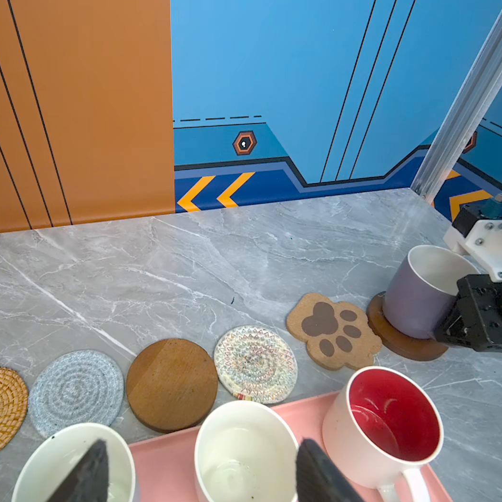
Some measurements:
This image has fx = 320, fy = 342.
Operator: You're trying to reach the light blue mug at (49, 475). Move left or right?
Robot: Left.
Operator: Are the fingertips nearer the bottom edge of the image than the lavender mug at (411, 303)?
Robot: Yes.
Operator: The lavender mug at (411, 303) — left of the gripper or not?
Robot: No.
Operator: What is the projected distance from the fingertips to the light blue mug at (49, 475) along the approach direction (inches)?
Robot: ~3.8 inches.
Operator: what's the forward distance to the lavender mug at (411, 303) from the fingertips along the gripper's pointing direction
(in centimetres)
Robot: ~27.9 centimetres.
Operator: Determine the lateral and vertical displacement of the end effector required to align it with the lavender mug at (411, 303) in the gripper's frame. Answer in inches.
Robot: 10.3 inches right, 4.7 inches down.
